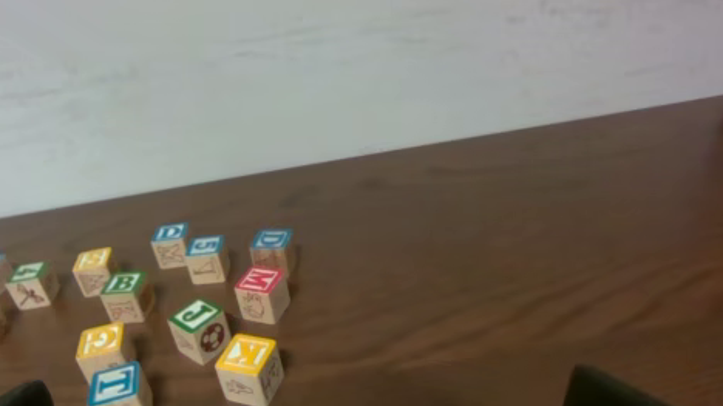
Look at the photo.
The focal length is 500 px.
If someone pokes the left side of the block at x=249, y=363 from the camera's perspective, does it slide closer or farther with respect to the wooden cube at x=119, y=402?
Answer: farther
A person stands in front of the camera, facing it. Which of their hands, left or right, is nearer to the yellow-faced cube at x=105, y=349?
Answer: right
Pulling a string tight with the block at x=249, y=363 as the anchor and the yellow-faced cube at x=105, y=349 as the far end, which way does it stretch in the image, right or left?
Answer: left
